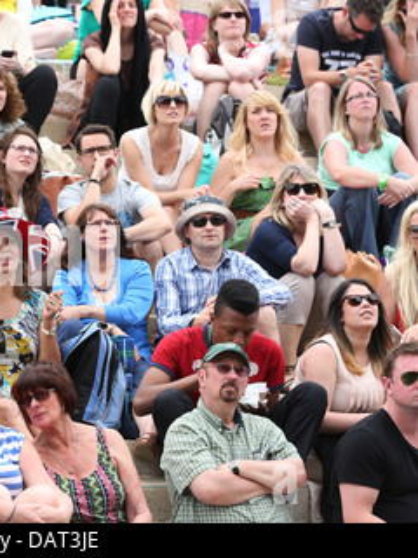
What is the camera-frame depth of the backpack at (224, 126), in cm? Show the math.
Opposite edges: (233, 98), (212, 155)
Physical size across the line of sight ≈ 36.3 cm
Apparent size = √((233 − 212)² + (155 − 98)²) = 61 px
Focal length ≈ 3200 px
Distance from the camera = focal length × physical size ÷ apparent size = 3200 × 36.3 ÷ 61 = 1904.3 cm
